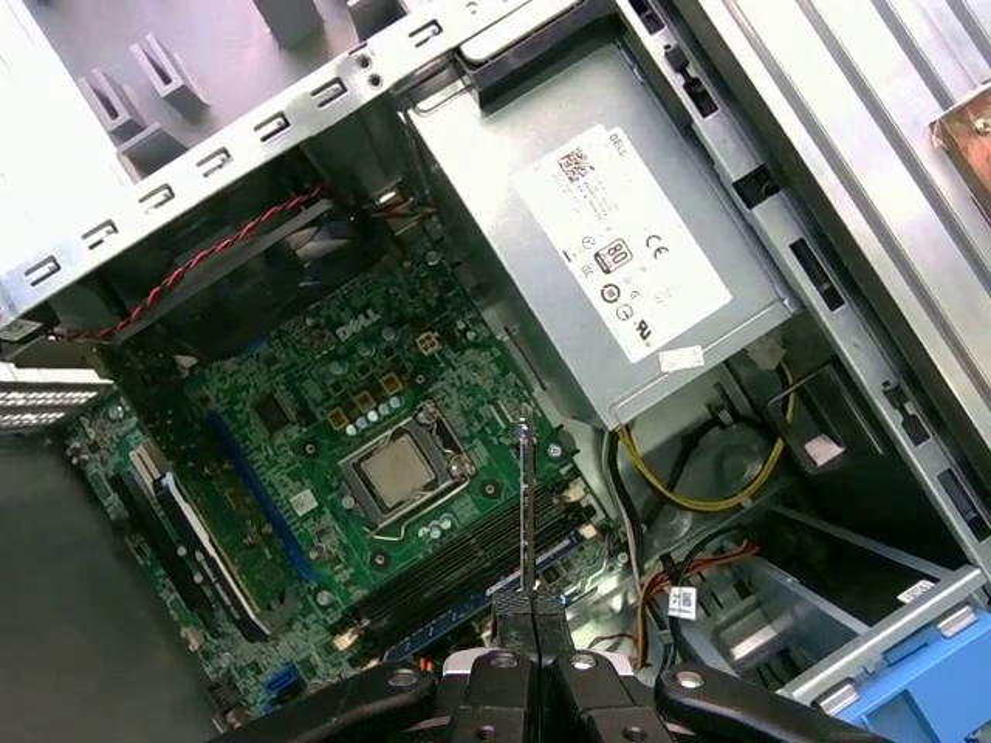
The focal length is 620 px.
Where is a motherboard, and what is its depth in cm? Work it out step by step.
Location: (312, 488)
Endpoints: (133, 551), (528, 394)
Apparent span = √((528 − 133)² + (551 − 394)²) = 425 px
Real span ≈ 24.5 cm
Distance from the camera = focal length × real span / apparent span = 620 × 24.5 / 425 = 35.7 cm
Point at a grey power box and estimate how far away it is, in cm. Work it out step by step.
Location: (641, 282)
Endpoints: (517, 98), (691, 378)
Apparent span = √((691 − 517)² + (378 − 98)²) = 330 px
Real span ≈ 11.6 cm
Distance from the camera = focal length × real span / apparent span = 620 × 11.6 / 330 = 21.8 cm
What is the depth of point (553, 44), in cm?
20.7
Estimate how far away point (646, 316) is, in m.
0.214
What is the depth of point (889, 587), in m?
0.231
